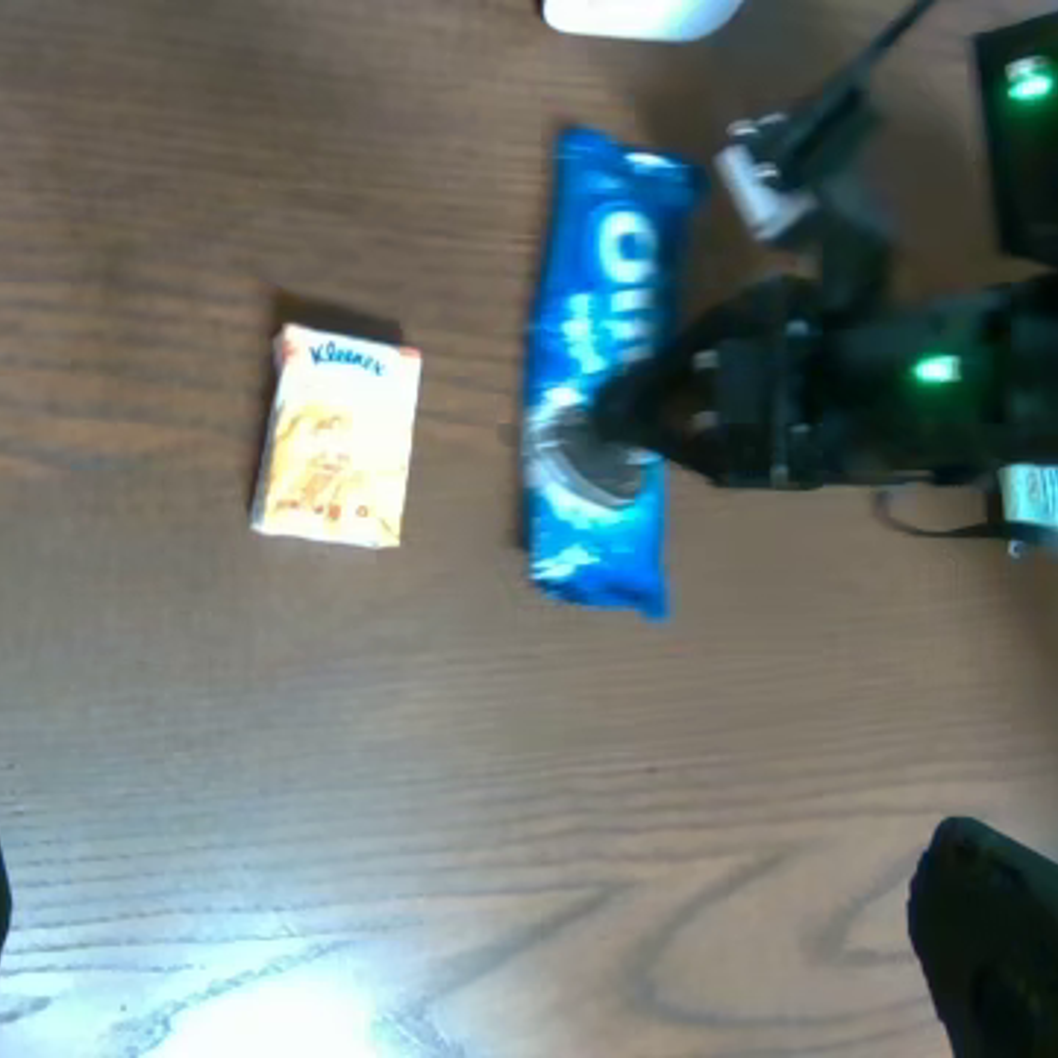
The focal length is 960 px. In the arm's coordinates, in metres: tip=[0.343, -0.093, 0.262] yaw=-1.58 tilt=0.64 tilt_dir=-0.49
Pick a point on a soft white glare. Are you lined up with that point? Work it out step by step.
Soft white glare: pixel (301, 1012)
Where the gripper would land if lowered straight down: (211, 690)
Error right in the picture ≈ 0.036 m
Error up in the picture ≈ -0.118 m
Picture right, in the arm's axes = (cos(yaw), sin(yaw)) = (cos(-1.58), sin(-1.58)) = (-0.009, -1.000)
Picture up, in the arm's axes = (-sin(yaw), cos(yaw)) = (1.000, -0.009)
Move = error right · picture right + error up · picture up = 0.036 · (-0.009, -1.000) + (-0.118) · (1.000, -0.009) = (-0.118, -0.035) m
New position = tip + move = (0.343, -0.093) + (-0.118, -0.035) = (0.225, -0.128) m
Distance to move = √((-0.118)² + (-0.035)²) = 0.123 m
Lined up (within 0.02 m)? 0.123 ≥ 0.02, so no
